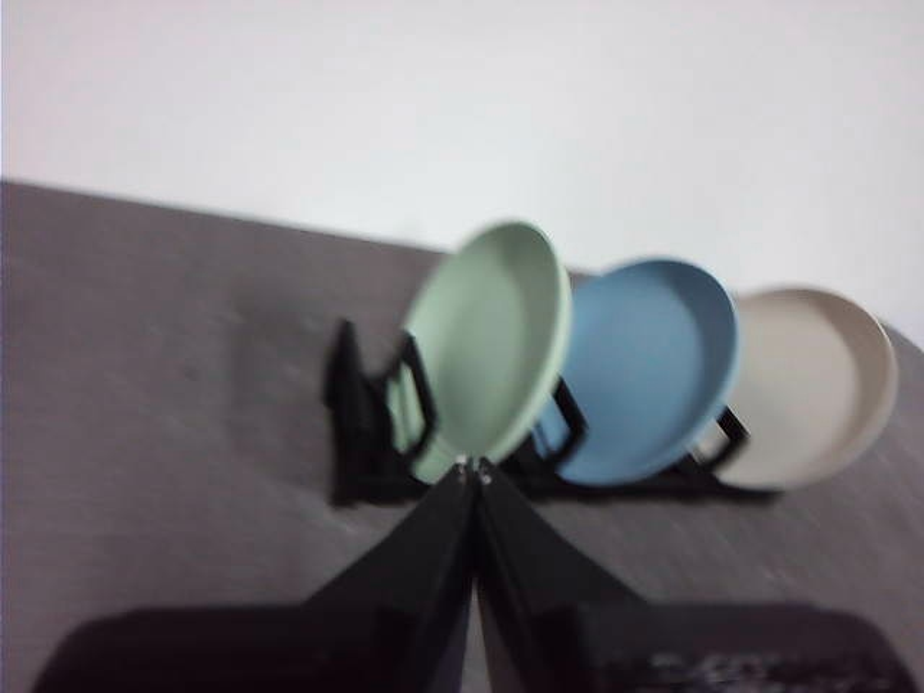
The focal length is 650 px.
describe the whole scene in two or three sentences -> Three dishes in different colours stand tilted in a black rack on a dark grey-brown surface. The wall or background behind is plain and pale. Dark gripper fingers reach in from the bottom edge, and the image is a bit blurry.
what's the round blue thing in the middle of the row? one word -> Plate
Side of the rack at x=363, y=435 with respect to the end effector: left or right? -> left
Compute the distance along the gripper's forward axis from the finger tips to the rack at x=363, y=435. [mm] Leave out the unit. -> 254
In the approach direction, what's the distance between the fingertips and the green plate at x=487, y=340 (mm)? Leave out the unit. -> 361
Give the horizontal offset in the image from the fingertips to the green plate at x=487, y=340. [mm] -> right 11
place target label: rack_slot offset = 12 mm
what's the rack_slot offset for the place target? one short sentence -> The rack_slot offset is 12 mm.
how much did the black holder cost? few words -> Can't tell from a photo.
